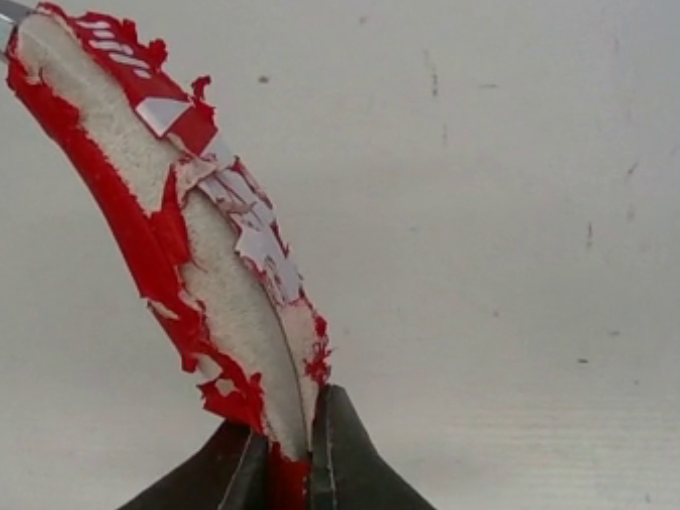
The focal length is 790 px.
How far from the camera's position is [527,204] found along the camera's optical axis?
44.6 centimetres

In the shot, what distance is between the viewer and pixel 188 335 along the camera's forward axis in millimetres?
115

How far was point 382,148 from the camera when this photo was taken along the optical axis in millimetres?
483

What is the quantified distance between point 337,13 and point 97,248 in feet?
0.716

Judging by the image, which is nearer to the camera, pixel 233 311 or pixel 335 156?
pixel 233 311

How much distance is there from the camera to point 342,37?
1.700ft

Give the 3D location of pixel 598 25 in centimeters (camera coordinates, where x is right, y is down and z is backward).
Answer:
(15.1, -13.4, -47.4)

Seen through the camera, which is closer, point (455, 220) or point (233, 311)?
point (233, 311)

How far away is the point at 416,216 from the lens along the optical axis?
46.1 cm

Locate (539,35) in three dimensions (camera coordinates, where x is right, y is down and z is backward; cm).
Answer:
(11.9, -13.0, -48.2)

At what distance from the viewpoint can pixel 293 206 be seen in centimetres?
48.5

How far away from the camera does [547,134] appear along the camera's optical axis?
458 mm

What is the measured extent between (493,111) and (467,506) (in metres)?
0.227

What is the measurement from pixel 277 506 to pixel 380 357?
0.328 meters

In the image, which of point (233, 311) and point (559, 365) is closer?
point (233, 311)

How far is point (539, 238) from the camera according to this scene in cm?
43.8

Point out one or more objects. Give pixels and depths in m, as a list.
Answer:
- peeling red-and-white headband (200, 226): 0.114 m

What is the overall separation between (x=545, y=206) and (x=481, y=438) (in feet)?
0.439
